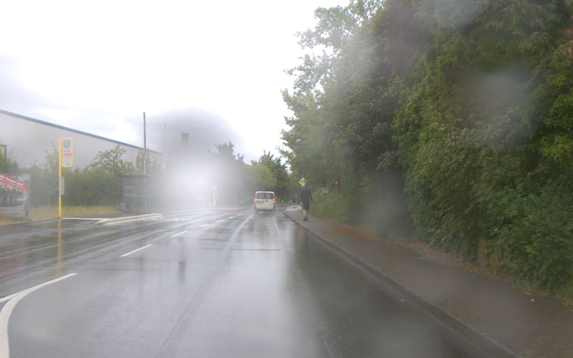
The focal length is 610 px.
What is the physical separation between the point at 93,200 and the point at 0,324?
35.5 m

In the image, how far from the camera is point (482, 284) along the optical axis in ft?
29.7

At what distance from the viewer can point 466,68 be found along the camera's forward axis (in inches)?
447

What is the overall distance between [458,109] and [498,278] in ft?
10.3

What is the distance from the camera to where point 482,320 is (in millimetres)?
6594

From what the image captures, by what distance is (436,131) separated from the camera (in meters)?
12.1

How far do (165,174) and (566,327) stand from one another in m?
56.7

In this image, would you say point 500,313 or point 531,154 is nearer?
point 500,313

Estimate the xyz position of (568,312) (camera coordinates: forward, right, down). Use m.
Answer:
(7.05, 3.23, 1.46)

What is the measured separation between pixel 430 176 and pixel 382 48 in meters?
7.11

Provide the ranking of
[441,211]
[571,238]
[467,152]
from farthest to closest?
[441,211], [467,152], [571,238]

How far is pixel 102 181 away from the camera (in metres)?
40.7

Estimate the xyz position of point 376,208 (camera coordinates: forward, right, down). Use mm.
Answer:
(20178, 2964, 932)

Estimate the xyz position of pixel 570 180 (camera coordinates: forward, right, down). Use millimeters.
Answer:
(9129, 4202, 16)

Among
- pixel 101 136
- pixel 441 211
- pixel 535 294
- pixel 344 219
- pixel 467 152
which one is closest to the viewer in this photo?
pixel 535 294

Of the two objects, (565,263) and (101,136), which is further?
(101,136)

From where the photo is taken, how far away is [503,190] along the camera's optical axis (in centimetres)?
908

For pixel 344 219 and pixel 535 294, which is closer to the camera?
pixel 535 294

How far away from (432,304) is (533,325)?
1.79 meters

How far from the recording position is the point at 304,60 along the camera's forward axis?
120 feet

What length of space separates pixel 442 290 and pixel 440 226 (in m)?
4.25

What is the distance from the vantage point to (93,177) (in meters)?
39.8

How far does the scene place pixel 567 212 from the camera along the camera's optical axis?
835 centimetres
